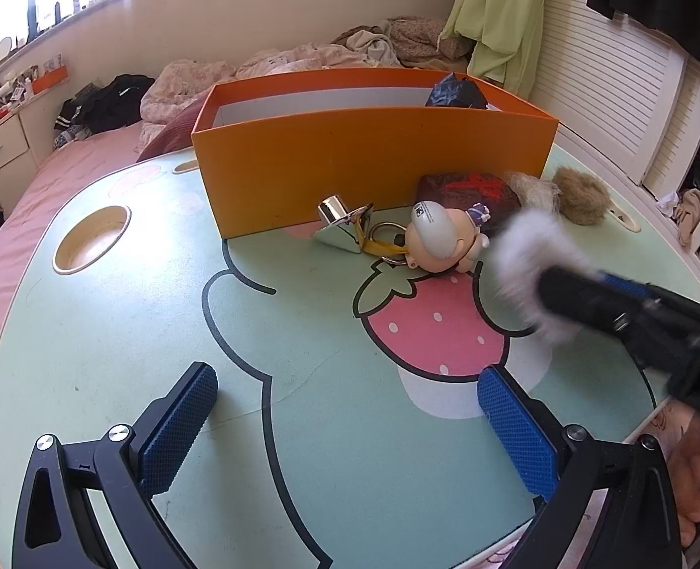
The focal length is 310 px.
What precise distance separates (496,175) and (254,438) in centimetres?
20.4

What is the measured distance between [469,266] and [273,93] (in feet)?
0.687

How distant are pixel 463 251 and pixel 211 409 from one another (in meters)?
0.128

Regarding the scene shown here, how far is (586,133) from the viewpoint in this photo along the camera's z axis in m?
0.673

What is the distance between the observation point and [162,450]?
64mm

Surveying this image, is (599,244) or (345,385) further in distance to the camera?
(599,244)

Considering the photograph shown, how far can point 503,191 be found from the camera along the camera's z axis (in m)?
0.163

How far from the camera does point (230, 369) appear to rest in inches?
4.65

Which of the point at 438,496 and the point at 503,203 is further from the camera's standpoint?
the point at 503,203

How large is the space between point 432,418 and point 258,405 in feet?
0.217

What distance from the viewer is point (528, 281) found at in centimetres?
10.3

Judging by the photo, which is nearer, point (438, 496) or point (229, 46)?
point (438, 496)

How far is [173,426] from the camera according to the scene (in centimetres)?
7.3

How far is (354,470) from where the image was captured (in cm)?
9.4

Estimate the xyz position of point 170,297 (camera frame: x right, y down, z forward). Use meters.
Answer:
(-0.093, 0.007, 0.141)

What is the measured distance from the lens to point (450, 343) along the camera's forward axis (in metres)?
0.128

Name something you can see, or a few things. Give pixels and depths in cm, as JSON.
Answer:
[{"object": "orange box", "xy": [373, 163], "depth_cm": 16.0}, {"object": "yellow strap", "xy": [378, 247], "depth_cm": 15.9}, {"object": "counter", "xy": [96, 344], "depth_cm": 11.9}]

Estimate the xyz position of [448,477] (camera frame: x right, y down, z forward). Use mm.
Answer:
(35, 69, 91)
